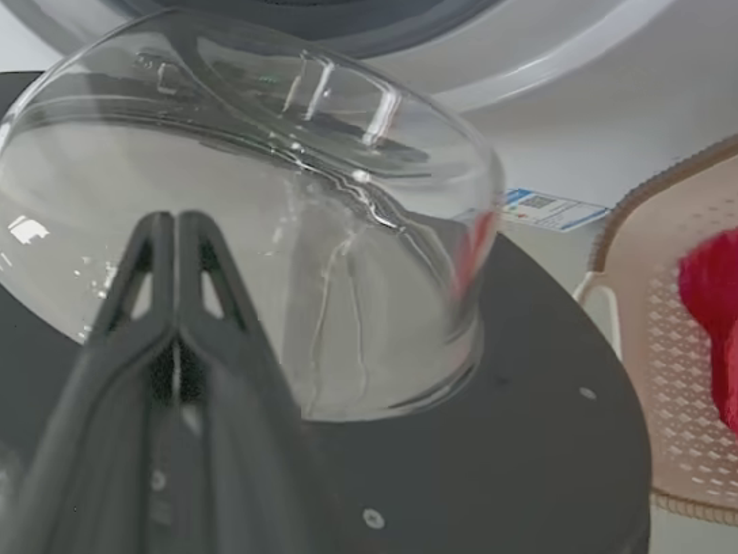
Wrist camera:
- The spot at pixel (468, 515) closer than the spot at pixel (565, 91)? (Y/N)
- Y.
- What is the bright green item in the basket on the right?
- The item in the basket is red, not green, and it isn't clear exactly what it is.
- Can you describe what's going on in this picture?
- A dark gripper reaches over a round, dark surface where a clear, rounded transparent object is resting. To the right is a pinkish-beige basket with a bright red item in it, and a large pale curved shape fills the background.
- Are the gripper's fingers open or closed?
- Closed, or very nearly so
